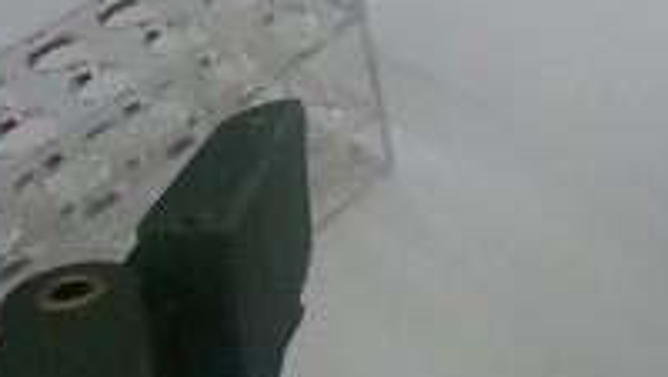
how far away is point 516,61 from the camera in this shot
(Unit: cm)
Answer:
about 29.0 centimeters
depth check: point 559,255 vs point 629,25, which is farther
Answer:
point 629,25
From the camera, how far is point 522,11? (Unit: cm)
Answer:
about 31.3 centimeters
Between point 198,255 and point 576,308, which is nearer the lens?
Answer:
point 198,255
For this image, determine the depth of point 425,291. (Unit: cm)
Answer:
about 22.5 centimeters
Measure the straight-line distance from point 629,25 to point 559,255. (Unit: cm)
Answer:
about 12.6 centimeters
